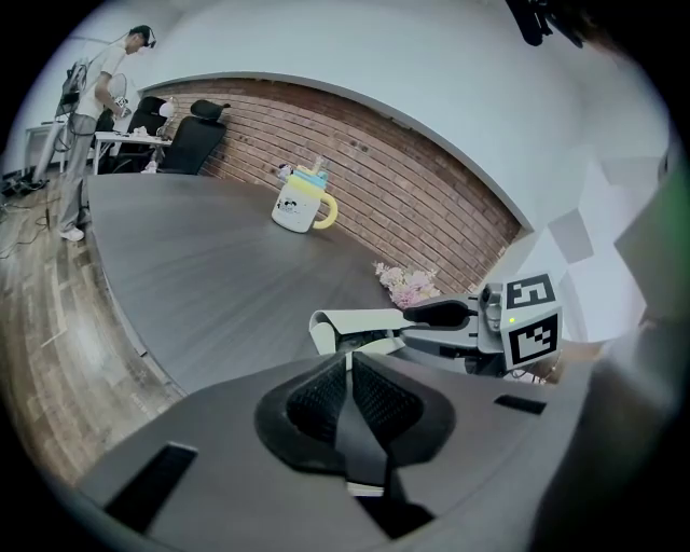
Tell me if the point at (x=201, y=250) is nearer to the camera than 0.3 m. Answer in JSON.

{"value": true}

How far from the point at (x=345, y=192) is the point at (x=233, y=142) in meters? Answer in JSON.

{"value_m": 0.934}

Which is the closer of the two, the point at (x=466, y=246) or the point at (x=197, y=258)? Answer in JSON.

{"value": "point at (x=197, y=258)"}

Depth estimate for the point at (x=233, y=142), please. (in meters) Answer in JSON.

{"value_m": 0.832}

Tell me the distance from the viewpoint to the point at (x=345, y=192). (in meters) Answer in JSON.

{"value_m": 0.859}

